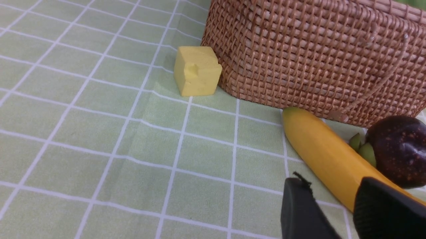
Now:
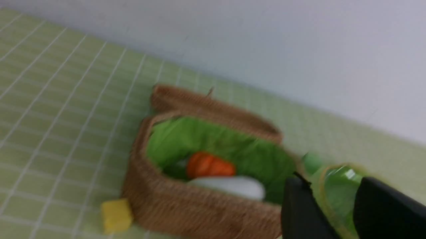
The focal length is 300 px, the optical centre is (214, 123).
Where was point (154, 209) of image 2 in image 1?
[255, 47]
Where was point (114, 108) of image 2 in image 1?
out of view
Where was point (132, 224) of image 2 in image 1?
[218, 88]
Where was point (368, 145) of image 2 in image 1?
out of view
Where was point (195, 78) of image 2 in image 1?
out of view
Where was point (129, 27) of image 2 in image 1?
out of view
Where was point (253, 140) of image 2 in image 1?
out of view
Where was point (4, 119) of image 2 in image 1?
out of view
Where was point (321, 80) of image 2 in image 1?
out of view
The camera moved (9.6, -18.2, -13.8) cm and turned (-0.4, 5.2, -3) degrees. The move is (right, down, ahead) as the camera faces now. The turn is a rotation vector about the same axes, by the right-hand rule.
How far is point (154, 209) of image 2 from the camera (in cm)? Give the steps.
Same point in image 1: (255, 47)
Lens distortion: small
With the camera's turn undone = (255, 47) rotated by (0.4, -5.2, 3) degrees = (232, 47)
Disparity in y = 47 - 209 = -162 px
Pixels from centre = 47 - 123 = -76 px
Depth = (focal length * move down - pixels from centre * move ahead) / disparity = (300 * (-18.2) - (-76) * (-13.8)) / (-162) = (-5460 - 1048.8) / (-162) = -6508.8 / (-162) = 40.2 cm
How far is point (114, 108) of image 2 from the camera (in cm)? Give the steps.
Same point in image 1: out of view, so can't triangulate
Depth by eye: about 57.6 cm
